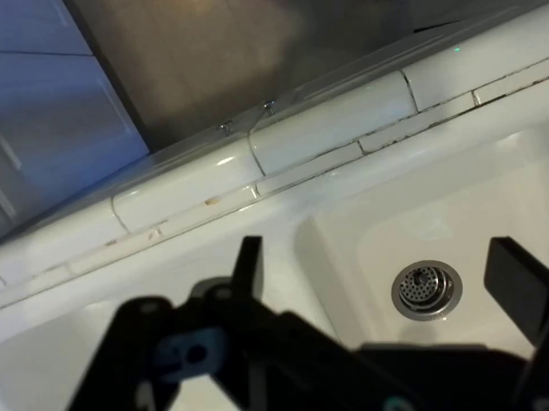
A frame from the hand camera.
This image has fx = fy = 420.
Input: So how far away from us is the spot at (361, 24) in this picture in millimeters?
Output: 1028
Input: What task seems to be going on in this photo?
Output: The gripper is held over an empty-looking sink, but the exact task isn't clear.
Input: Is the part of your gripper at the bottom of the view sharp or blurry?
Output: Dark and blurry
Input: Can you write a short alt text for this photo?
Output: A dark gripper hovers over a white kitchen sink edged with white tiles.
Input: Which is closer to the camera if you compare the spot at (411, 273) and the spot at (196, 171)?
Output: spot at (196, 171)
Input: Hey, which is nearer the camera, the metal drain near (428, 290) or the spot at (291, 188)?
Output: spot at (291, 188)
